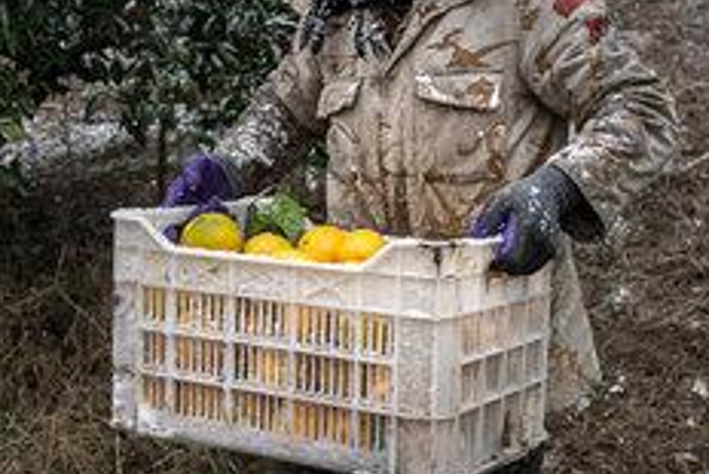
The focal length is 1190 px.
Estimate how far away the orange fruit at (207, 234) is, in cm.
236.9
